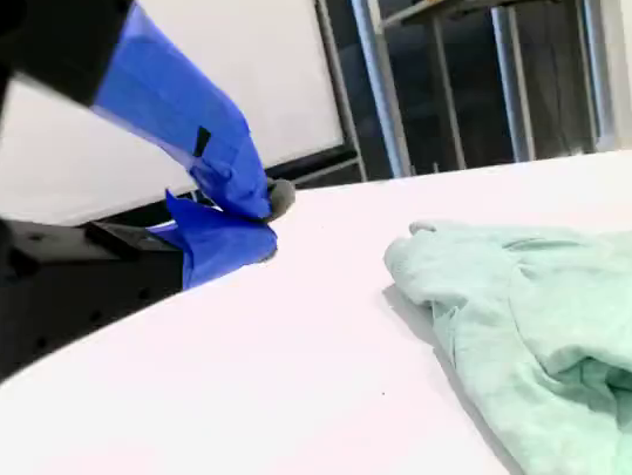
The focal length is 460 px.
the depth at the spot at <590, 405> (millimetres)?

That's 115 millimetres.

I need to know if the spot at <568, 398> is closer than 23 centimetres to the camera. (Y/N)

Y.

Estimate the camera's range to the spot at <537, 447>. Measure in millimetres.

Roughly 107 millimetres.

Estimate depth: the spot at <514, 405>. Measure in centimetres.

Estimated at 12.1 centimetres.

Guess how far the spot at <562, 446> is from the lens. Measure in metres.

Somewhere near 0.105 metres.

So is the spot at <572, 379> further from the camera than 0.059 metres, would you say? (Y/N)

Y.

